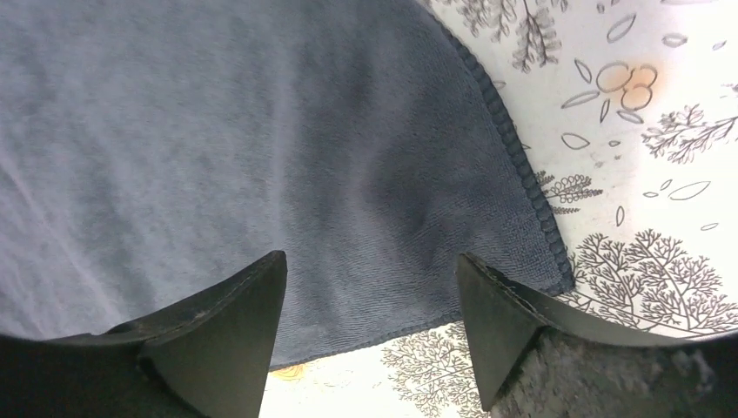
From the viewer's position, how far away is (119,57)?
0.213 metres

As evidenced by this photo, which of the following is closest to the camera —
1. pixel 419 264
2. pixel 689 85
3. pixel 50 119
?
pixel 689 85

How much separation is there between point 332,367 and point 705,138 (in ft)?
0.672

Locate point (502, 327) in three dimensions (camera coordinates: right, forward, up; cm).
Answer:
(3.3, 9.7, -2.9)

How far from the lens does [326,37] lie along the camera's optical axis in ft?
0.517

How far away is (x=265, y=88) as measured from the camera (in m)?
0.179

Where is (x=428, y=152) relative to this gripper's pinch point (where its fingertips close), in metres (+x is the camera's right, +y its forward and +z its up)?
(0.024, 0.006, 0.042)

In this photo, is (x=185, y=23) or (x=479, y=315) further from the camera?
(x=185, y=23)

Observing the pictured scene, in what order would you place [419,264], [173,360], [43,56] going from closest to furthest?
[173,360], [419,264], [43,56]

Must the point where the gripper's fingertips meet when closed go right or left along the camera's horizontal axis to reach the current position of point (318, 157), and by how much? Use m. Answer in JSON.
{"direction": "left", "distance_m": 0.024}

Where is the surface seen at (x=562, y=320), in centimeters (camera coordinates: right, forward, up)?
(4.0, 8.0, -2.3)

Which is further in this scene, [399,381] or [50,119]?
[50,119]

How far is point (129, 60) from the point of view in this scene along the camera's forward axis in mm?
210

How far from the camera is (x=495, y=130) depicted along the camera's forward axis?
142 millimetres

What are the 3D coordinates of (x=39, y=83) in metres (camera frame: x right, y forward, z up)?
(-0.225, 0.253, 0.088)

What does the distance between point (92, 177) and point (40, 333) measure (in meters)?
0.267

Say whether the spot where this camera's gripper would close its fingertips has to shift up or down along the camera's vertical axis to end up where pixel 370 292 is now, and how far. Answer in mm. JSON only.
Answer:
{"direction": "down", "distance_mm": 23}

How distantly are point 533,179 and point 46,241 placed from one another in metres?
0.393

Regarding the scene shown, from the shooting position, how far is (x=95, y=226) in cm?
28.4

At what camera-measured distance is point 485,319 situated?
11.1 cm

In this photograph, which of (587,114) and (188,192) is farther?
(188,192)

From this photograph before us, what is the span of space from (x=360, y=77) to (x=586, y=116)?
0.086 metres

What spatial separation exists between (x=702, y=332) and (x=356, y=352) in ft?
0.508

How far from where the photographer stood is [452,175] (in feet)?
0.508

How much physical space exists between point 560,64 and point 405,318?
129mm

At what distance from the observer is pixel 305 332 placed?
22.5cm

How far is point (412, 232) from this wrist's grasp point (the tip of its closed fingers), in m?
0.031
